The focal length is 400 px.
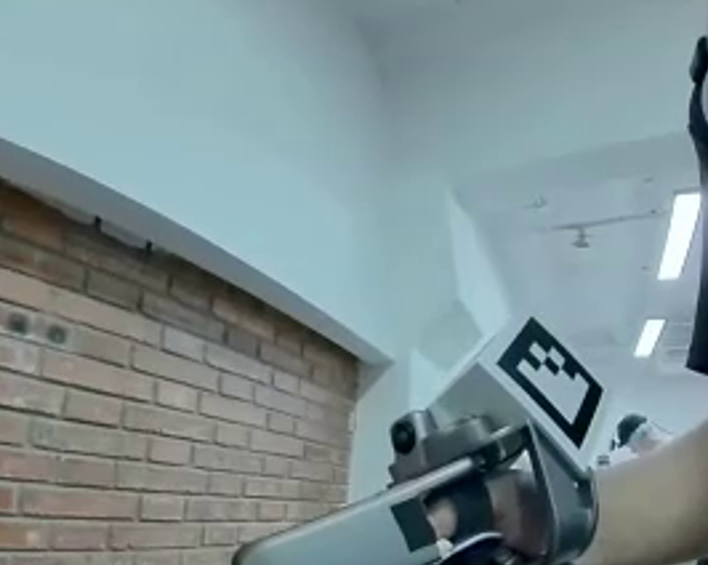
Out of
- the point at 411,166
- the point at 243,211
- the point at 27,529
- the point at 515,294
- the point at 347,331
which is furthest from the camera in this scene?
the point at 515,294

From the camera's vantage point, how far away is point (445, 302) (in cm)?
145.3

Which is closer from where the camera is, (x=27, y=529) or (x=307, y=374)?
(x=27, y=529)

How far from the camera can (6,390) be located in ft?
1.475

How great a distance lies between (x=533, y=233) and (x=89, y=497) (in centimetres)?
299.2

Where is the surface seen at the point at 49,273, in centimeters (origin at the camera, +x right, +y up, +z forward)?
(-50.4, 5.3, 57.8)

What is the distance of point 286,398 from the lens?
1084 mm

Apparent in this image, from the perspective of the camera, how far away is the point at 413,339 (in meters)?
1.449

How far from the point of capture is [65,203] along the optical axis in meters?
0.621

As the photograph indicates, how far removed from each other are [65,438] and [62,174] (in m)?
0.443

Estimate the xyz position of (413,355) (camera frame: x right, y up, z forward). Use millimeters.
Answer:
(209, -241, 1452)

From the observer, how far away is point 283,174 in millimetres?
1071

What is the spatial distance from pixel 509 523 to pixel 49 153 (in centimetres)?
69.0

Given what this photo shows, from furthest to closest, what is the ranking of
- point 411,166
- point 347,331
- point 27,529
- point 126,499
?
point 411,166, point 347,331, point 126,499, point 27,529

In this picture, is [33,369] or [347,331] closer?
[33,369]

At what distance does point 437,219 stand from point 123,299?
117.5cm

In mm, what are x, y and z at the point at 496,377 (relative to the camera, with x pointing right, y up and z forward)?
(61, -36, 177)

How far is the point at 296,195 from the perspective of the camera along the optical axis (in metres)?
1.097

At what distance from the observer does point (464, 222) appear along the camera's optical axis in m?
1.792

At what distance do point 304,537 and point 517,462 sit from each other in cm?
9.7

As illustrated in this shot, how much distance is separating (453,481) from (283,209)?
0.934 m

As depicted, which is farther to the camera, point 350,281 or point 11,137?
point 350,281

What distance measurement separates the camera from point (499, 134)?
1800 mm
